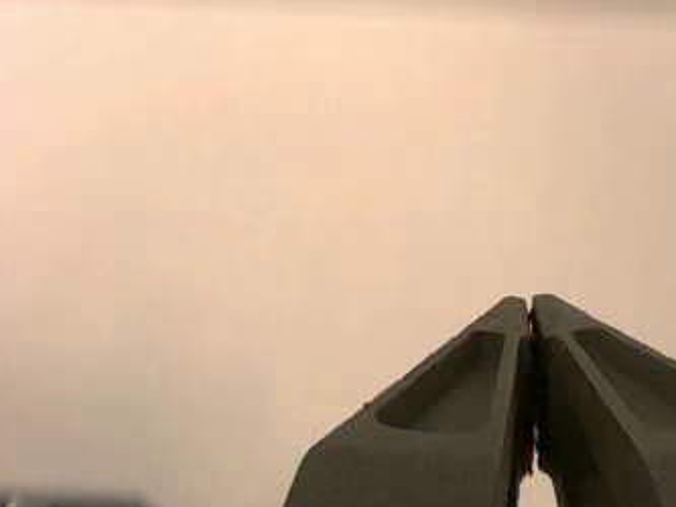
I need to know if the spot at (x=457, y=501) is closer than 0.06m to the camera. (Y/N)
Answer: N
what depth is the spot at (x=666, y=175) at
(Unit: meters) Roughly is fine.
Answer: Roughly 0.46m
What's the range from the camera to the spot at (x=313, y=191)? (Unit: meters) Roughly is fine.
Answer: Roughly 0.49m
